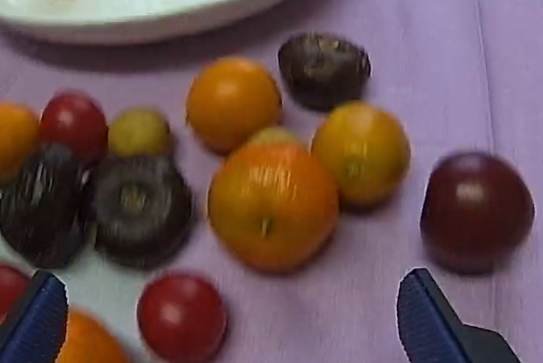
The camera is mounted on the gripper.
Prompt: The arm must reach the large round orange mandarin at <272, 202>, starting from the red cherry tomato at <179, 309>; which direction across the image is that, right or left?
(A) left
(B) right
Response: (B)

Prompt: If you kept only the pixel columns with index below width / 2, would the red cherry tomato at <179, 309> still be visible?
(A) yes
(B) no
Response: (A)

